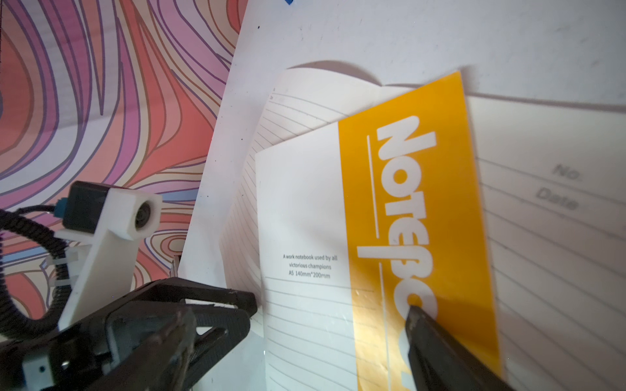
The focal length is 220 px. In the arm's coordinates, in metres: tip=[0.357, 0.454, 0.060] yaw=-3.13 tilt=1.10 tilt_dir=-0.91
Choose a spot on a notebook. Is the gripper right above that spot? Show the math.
Notebook: at (551, 159)
Going straight down, the gripper lands at: (365, 310)
Offset right in the picture ≈ 0.084 m
Offset up in the picture ≈ 0.053 m
Picture right, in the arm's axes = (cos(yaw), sin(yaw)) = (cos(-3.13), sin(-3.13)) = (-1.000, -0.012)
Picture up, in the arm's axes = (-sin(yaw), cos(yaw)) = (0.012, -1.000)
Move = offset right × picture right + offset up × picture up = 0.084 × (-1.000, -0.012) + 0.053 × (0.012, -1.000) = (-0.083, -0.054) m
New position = tip + move = (0.357, 0.454) + (-0.083, -0.054) = (0.274, 0.400) m
Length of the move = √((-0.083)² + (-0.054)²) = 0.099 m
Lined up (within 0.02 m)? 0.099 ≥ 0.02, so no
